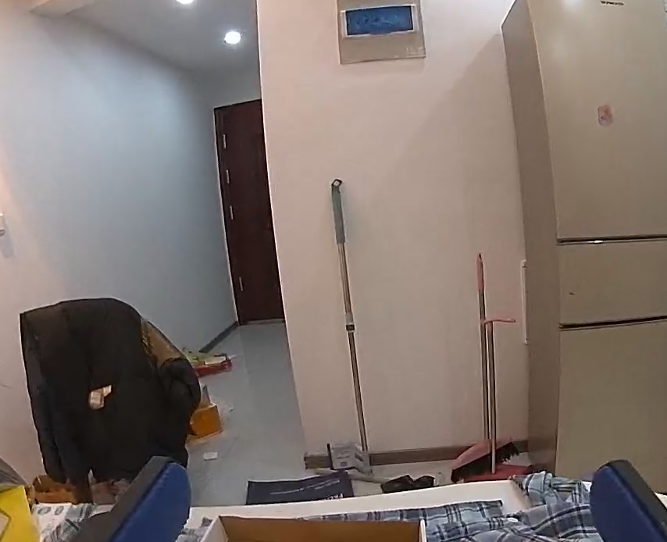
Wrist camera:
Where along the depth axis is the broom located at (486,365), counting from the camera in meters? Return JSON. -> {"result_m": 1.55}
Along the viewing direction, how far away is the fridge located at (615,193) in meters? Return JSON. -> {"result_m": 1.18}
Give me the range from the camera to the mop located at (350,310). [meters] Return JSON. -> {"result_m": 1.84}
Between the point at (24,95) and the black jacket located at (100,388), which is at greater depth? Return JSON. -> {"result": "point at (24,95)"}
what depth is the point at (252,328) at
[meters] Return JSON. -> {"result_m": 4.60}
